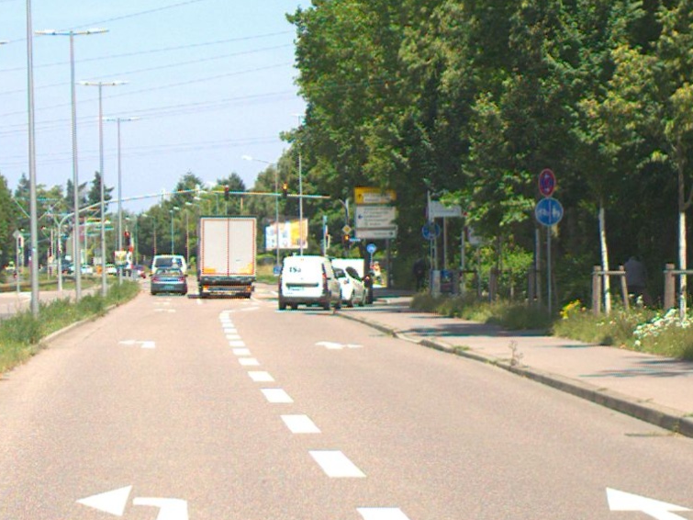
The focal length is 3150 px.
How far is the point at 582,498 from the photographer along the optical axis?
20176mm

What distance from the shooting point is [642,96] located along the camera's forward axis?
49839 millimetres

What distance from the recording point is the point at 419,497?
2016 cm

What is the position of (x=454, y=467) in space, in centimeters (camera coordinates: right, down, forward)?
(79, 151, 2310)

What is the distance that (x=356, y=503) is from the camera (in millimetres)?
19591

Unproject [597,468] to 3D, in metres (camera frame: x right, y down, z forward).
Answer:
(1.84, 1.52, 23.17)

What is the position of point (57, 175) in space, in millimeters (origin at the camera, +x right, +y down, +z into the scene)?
(-6476, -1886, 70394)

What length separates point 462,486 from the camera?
69.9ft

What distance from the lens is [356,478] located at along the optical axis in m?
22.0

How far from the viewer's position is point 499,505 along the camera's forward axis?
19492mm

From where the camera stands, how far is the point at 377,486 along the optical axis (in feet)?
69.1

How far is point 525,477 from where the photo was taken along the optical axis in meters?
22.3
